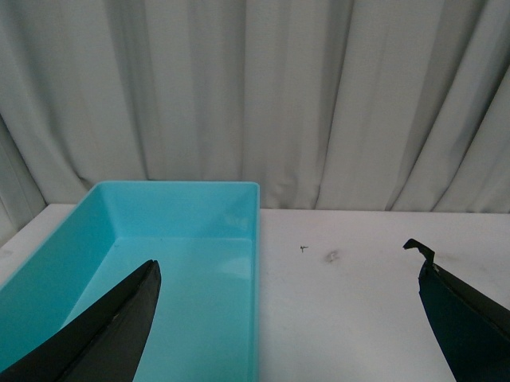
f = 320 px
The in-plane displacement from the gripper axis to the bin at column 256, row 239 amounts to 1 centimeter to the left and 17 centimeters down.
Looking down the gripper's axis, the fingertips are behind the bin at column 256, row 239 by 22 centimeters.
